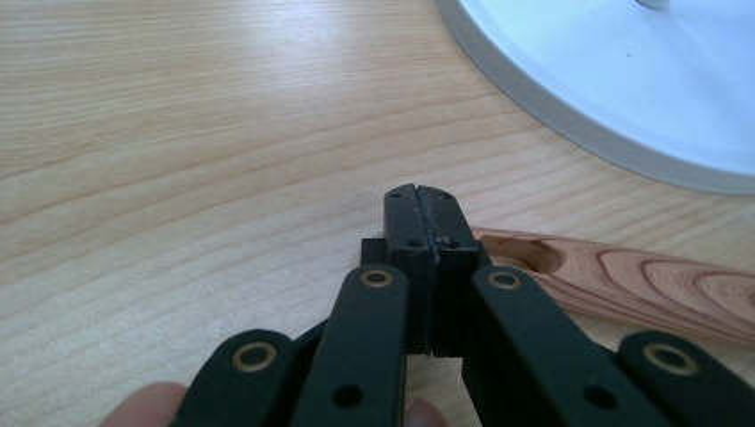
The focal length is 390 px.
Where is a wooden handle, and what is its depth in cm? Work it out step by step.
Position in the image: (684, 298)
Edge pixels: (608, 317), (622, 248)
Apparent size = sqrt((622 - 608)^2 + (317 - 248)^2) = 70 px
Actual size: about 1.9 cm
Depth = focal length * actual size / apparent size = 390 * 1.9 / 70 = 10.6 cm
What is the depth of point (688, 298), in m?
0.100
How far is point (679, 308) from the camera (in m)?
0.099
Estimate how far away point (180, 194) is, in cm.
10.7
